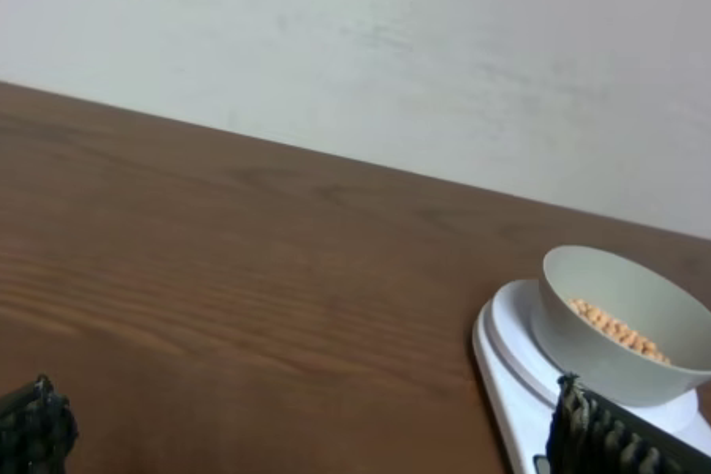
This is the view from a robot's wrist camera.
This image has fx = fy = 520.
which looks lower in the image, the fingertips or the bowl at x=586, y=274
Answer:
The fingertips.
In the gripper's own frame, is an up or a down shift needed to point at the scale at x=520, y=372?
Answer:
down
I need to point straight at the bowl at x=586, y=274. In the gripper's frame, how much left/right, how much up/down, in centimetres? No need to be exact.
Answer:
right 20, down 12
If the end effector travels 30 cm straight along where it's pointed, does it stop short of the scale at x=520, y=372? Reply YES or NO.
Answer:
NO.
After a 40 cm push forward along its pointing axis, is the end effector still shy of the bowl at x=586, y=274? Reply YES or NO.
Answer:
NO.
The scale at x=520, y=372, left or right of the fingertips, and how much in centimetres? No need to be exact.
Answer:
right 13
